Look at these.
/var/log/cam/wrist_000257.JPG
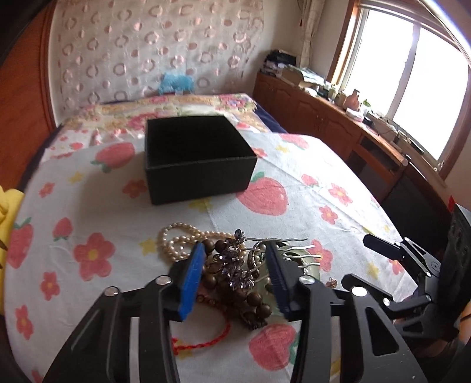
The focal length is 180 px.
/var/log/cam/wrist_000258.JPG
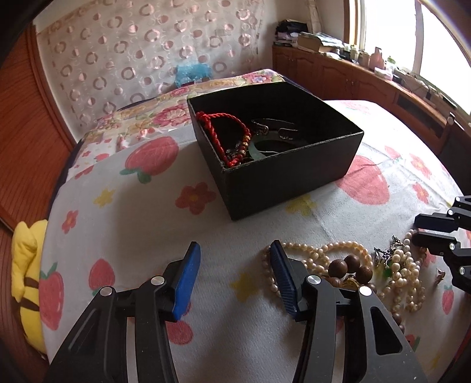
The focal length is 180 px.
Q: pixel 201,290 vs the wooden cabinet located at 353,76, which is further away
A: the wooden cabinet located at 353,76
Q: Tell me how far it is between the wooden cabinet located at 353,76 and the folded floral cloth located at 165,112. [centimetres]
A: 137.0cm
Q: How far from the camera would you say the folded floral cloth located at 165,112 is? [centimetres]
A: 91.0cm
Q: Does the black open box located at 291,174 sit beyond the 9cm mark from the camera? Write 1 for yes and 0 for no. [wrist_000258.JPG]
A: 1
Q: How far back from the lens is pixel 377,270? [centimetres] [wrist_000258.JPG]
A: 10.4cm
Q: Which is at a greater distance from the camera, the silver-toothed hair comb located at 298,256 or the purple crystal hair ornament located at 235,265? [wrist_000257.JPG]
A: the silver-toothed hair comb
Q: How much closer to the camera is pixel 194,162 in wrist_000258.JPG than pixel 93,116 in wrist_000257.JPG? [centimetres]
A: 62.0cm
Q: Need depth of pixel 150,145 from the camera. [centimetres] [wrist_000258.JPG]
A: 22.1cm
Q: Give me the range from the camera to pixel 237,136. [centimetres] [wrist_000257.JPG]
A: 24.3cm
